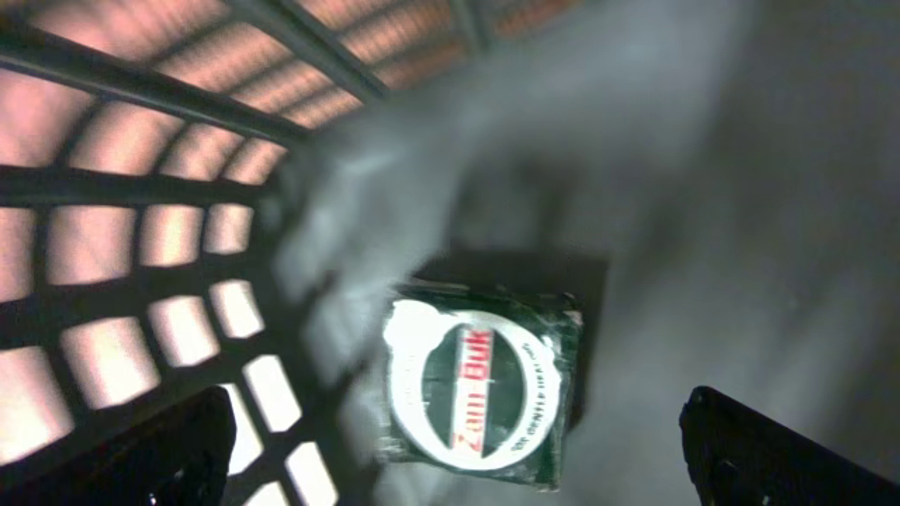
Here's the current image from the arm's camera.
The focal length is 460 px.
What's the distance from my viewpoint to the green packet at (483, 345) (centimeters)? approximately 15 centimeters
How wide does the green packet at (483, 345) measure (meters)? approximately 0.06 meters
